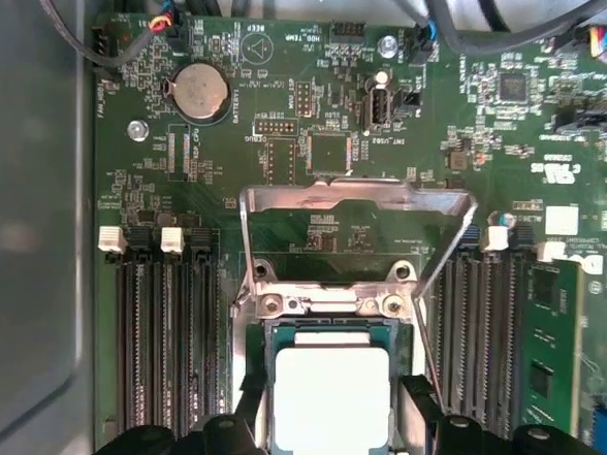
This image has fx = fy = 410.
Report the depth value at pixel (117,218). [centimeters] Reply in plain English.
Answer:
Pixel (117,218) sits 16 centimeters from the camera.
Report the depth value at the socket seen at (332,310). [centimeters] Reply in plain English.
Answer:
The socket seen at (332,310) sits 16 centimeters from the camera.
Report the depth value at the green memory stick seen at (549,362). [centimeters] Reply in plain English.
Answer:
The green memory stick seen at (549,362) sits 15 centimeters from the camera.
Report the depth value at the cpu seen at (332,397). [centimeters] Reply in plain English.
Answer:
The cpu seen at (332,397) sits 15 centimeters from the camera.
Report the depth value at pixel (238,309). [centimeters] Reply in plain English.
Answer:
Pixel (238,309) sits 16 centimeters from the camera.
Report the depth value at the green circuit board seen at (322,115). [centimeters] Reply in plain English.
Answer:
The green circuit board seen at (322,115) sits 16 centimeters from the camera.
